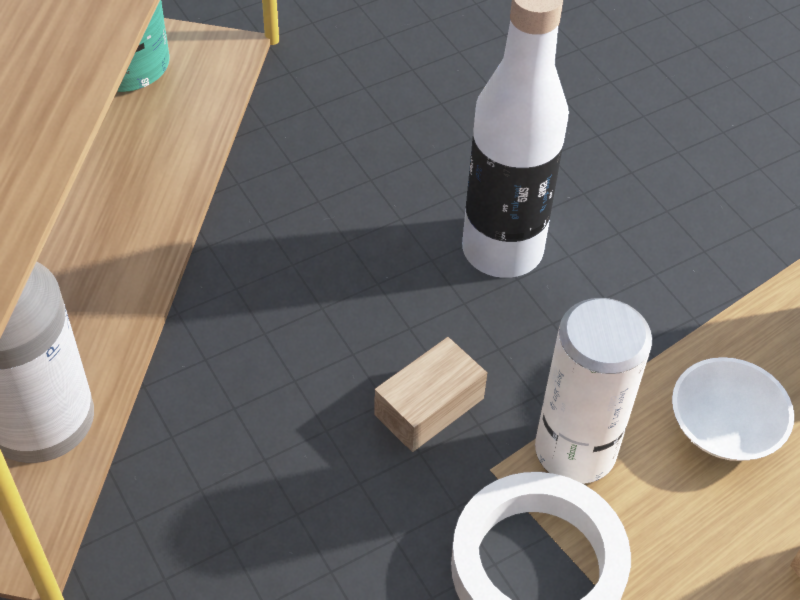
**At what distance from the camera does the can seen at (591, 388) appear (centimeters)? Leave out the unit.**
74.2

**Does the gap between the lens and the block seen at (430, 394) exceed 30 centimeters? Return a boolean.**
true

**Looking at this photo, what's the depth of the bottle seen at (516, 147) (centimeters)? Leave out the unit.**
82.8

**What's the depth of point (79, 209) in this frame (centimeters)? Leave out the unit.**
95.3

